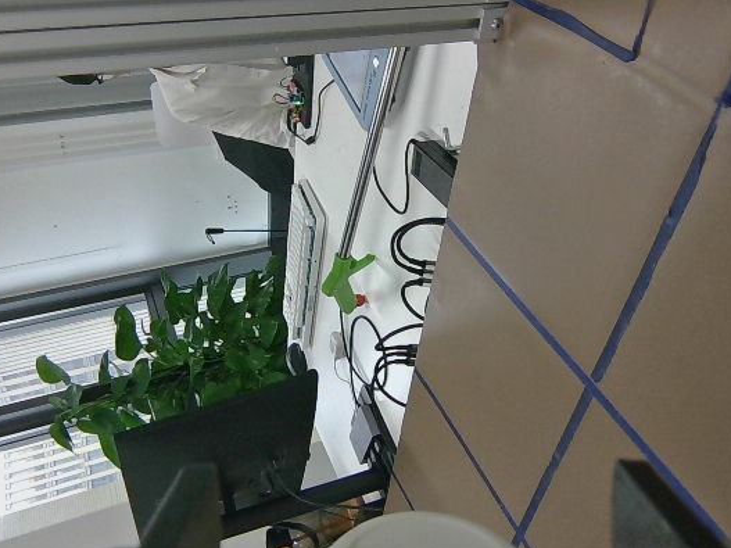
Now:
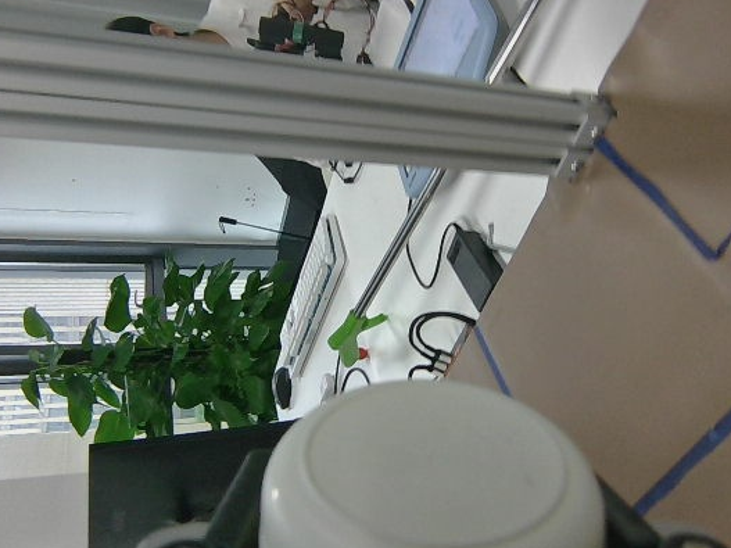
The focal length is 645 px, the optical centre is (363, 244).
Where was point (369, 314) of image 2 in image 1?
[355, 254]
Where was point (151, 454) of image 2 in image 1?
[177, 432]
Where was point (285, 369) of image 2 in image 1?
[296, 344]
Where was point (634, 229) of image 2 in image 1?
[560, 62]
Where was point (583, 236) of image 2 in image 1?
[519, 89]
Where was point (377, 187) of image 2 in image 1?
[337, 137]
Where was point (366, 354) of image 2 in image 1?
[365, 299]
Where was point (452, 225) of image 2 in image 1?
[411, 142]
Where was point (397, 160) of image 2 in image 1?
[322, 46]
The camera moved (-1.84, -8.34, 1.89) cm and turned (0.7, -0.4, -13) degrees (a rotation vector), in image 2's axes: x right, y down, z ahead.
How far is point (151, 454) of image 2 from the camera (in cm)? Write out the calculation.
Match in image 1: (177, 432)
Lens distortion: small
With the camera's turn undone = (177, 432) rotated by (-0.7, 0.4, 13) degrees = (143, 394)
Disparity in y = 394 − 454 = -60 px
Pixels from centre = 394 − 244 = 150 px
Depth = (focal length × move down − pixels from centre × move ahead) / disparity = (645 × (-8.34) − 150 × 1.89) / (-60) = (-5379.3 − 283.5) / (-60) = -5662.8 / (-60) = 94.4 cm
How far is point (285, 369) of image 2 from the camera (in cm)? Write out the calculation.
Match in image 1: (296, 344)
Lens distortion: small
With the camera's turn undone = (296, 344) rotated by (-0.7, 0.4, 13) degrees = (279, 335)
Disparity in y = 335 − 369 = -34 px
Pixels from centre = 335 − 244 = 91 px
Depth = (focal length × move down − pixels from centre × move ahead) / disparity = (645 × (-8.34) − 91 × 1.89) / (-34) = (-5379.3 − 171.99) / (-34) = -5551.29 / (-34) = 163.3 cm
